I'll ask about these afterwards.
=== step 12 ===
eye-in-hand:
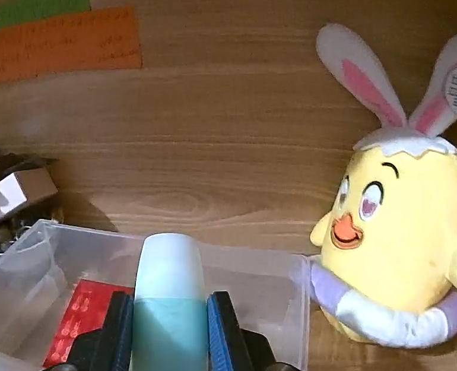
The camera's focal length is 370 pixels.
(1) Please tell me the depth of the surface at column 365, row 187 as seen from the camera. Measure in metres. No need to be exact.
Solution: 0.27 m
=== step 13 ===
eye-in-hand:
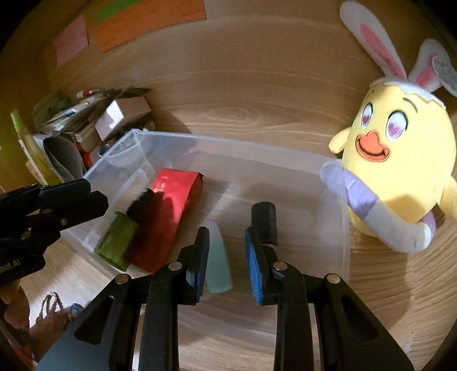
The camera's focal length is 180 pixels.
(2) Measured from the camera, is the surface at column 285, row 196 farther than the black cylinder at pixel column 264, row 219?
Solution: yes
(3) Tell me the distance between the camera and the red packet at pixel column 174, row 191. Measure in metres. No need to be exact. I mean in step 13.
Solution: 0.20 m
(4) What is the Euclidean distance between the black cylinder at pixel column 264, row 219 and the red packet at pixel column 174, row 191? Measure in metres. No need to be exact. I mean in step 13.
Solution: 0.10 m
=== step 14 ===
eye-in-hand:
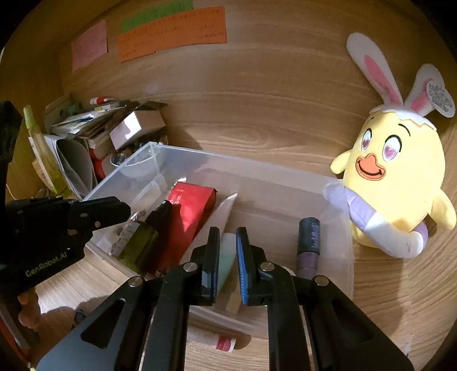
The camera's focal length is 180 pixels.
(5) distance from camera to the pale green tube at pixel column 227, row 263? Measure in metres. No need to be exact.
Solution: 0.17 m
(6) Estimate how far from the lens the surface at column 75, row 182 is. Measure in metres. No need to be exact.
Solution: 0.23 m
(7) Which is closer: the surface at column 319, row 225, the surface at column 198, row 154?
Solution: the surface at column 319, row 225
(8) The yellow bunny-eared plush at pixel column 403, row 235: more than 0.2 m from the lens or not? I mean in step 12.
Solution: yes
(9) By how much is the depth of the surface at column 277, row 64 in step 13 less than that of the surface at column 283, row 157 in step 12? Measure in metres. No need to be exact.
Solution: 0.20 m
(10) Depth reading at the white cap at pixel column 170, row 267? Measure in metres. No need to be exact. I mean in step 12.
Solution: 0.12 m
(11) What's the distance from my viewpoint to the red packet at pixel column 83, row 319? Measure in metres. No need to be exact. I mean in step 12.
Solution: 0.28 m
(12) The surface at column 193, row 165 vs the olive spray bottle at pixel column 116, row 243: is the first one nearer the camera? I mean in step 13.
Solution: no
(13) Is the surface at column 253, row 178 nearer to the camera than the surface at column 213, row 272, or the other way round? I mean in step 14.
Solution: the surface at column 213, row 272
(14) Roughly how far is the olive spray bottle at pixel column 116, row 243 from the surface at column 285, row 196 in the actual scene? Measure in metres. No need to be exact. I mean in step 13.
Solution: 0.19 m
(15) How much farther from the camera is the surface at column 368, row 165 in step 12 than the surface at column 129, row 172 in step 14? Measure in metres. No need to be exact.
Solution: 0.07 m
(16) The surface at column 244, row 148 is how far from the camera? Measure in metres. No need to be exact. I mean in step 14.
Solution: 0.29 m
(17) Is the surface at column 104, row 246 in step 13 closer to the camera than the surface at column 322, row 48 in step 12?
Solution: yes
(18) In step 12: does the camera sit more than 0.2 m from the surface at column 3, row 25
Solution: yes
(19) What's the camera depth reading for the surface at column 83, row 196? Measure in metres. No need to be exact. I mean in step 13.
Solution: 0.09 m
